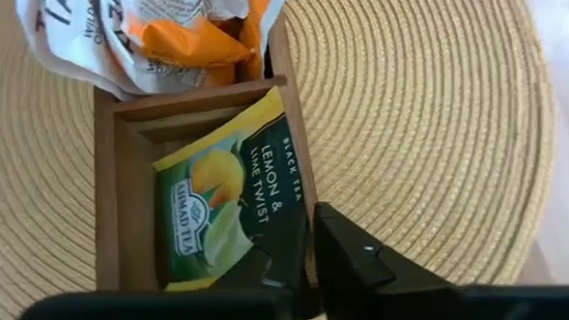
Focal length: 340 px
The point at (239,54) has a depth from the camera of 13.0 cm.
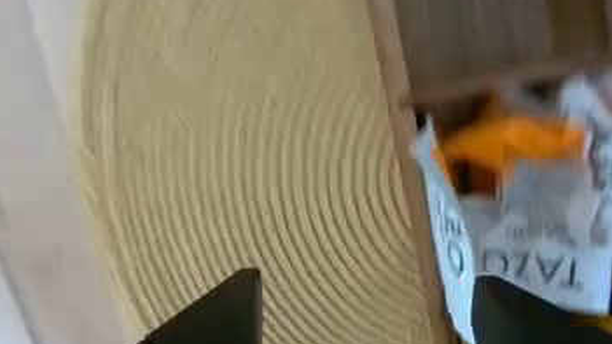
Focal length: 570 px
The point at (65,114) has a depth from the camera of 25.5 cm.
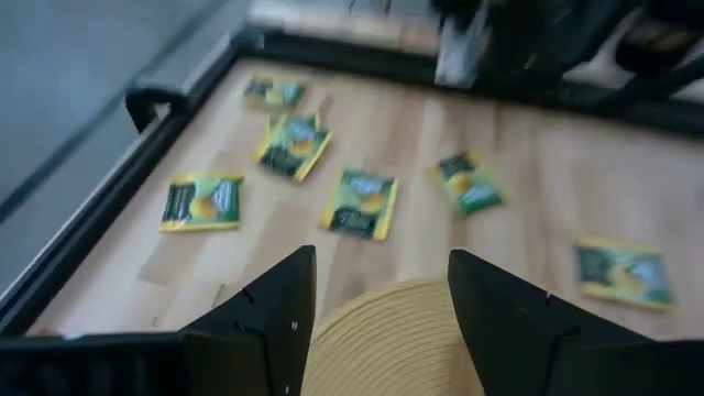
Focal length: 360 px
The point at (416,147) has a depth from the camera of 41.7 cm.
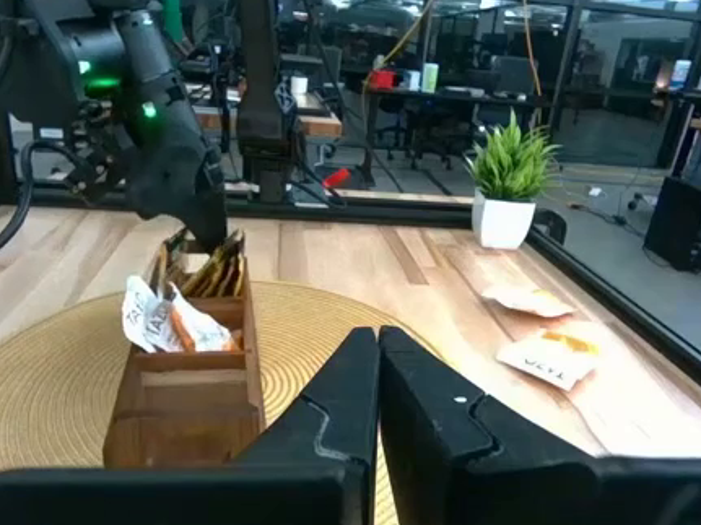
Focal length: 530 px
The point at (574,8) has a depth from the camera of 407.3 cm.
